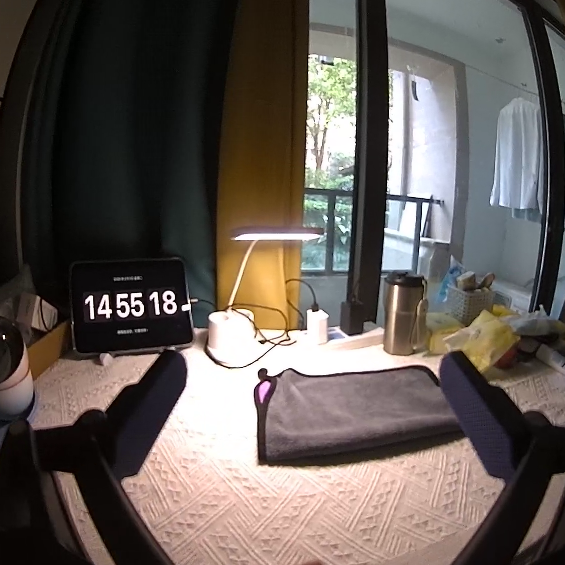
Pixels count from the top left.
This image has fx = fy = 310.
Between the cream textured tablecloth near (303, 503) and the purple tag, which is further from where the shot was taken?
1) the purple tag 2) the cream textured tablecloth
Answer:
1)
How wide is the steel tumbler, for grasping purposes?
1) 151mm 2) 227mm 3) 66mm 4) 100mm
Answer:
3)
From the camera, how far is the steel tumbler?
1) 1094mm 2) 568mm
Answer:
2)
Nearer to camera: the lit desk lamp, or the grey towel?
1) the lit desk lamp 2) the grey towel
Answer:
2)
